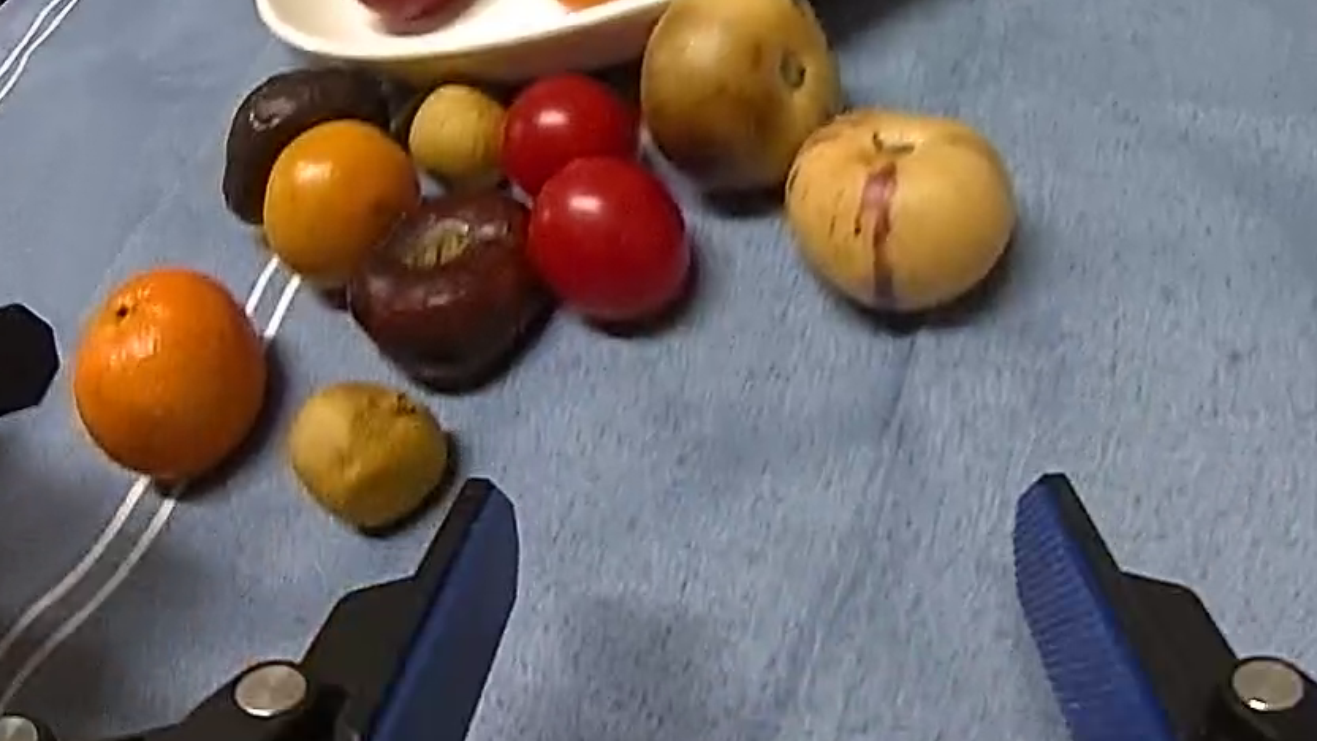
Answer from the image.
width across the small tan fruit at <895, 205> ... 3.9 cm
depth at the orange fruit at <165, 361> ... 16.7 cm
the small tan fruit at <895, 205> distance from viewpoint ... 15.9 cm
